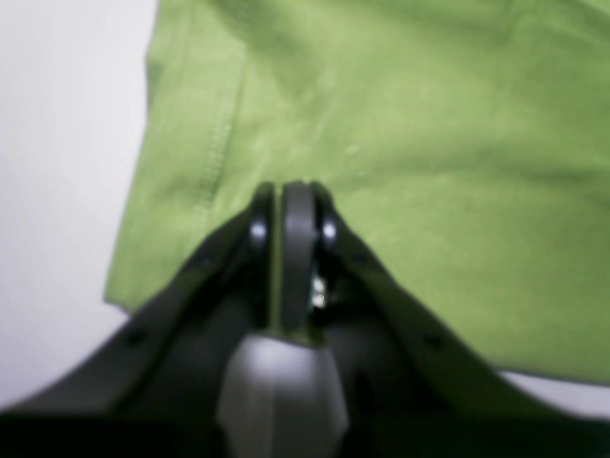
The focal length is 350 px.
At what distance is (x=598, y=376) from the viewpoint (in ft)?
0.41

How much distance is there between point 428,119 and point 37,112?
0.454 ft

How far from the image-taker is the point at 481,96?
128mm

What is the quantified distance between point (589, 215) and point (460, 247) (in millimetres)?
47

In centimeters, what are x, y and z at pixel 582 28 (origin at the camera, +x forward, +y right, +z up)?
(12.5, 9.7, 7.0)

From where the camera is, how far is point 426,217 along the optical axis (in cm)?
12.4

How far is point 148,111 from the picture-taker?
0.12 metres

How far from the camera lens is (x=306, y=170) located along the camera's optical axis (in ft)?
0.40

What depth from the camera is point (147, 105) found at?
11.8cm

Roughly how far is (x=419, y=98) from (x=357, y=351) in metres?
0.09

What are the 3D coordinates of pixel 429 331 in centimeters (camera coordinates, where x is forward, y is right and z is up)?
(6.6, 2.3, -1.9)

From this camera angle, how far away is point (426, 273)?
12.3 cm

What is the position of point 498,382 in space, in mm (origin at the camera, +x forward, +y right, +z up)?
(56, 31, -25)

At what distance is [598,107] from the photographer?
128mm

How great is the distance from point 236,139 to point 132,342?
0.253 feet

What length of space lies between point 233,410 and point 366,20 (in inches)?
5.79

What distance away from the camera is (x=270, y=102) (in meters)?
0.12

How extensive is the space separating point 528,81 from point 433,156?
4.7cm
